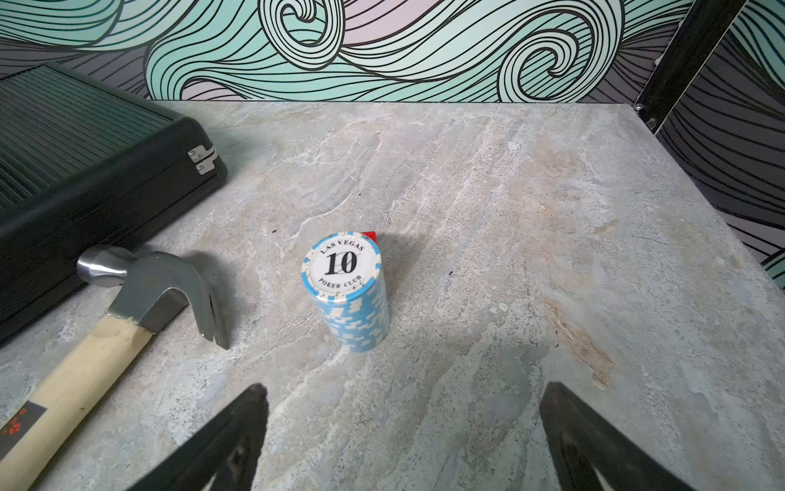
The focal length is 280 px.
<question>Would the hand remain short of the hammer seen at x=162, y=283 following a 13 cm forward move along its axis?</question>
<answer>no</answer>
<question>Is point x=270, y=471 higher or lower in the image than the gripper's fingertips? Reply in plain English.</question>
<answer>In the image, point x=270, y=471 appears lower than the gripper's fingertips.</answer>
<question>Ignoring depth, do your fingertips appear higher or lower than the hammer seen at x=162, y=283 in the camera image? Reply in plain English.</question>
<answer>In the camera image, the fingertips appear lower than the hammer seen at x=162, y=283.</answer>
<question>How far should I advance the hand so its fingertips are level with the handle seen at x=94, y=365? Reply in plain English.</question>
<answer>In the pointing direction, the distance still to close between the jaws and the handle seen at x=94, y=365 is 5 cm.</answer>
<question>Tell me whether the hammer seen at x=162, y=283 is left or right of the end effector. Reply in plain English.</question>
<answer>Relative to the end effector, the hammer seen at x=162, y=283 falls on the left.</answer>
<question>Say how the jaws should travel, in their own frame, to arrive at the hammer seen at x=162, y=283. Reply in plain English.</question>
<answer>Using the gripper's own axes, the move from the fingertips to the hammer seen at x=162, y=283 is 17 cm to the left, 2 cm down and 10 cm forward.</answer>
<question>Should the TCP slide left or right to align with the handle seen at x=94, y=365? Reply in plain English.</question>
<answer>Aligning the TCP with the handle seen at x=94, y=365 requires a shift to the left.</answer>
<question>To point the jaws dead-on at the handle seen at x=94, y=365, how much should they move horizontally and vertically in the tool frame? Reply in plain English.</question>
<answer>Aligning the claw with the handle seen at x=94, y=365 in the end effector's frame takes 19 cm to the left and 5 cm down.</answer>
